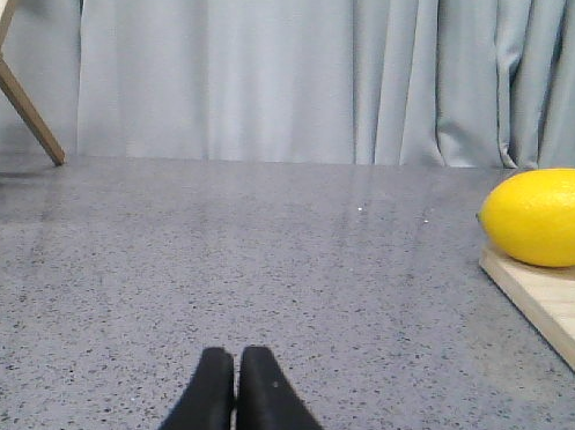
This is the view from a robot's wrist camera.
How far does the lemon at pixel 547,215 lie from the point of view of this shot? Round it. Approximately 14in
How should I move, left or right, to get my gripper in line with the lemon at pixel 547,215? Right
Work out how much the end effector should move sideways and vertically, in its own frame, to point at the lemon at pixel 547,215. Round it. Right: 8in, down: 2in
